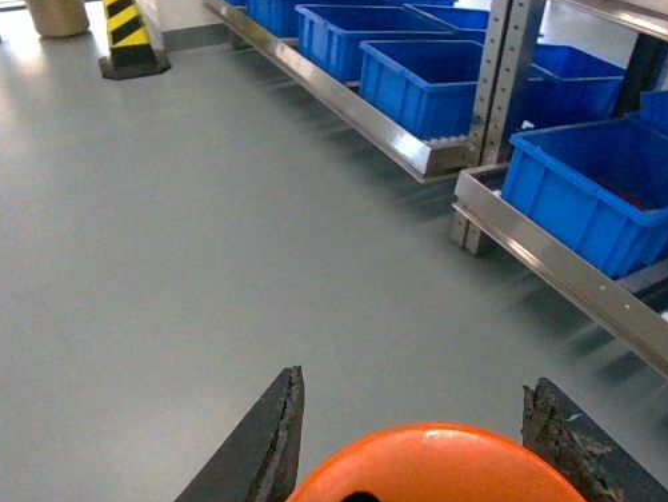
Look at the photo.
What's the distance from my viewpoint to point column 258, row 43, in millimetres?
The camera is 2277 millimetres from point column 258, row 43.
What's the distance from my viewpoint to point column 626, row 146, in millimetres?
The camera is 1432 millimetres from point column 626, row 146.
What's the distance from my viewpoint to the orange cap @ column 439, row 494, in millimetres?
The camera is 65 millimetres from the orange cap @ column 439, row 494.
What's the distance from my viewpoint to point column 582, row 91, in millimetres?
The camera is 1684 millimetres from point column 582, row 91.
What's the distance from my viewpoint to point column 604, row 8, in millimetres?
The camera is 859 millimetres from point column 604, row 8.
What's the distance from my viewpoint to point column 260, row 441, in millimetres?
The camera is 86 millimetres from point column 260, row 441.
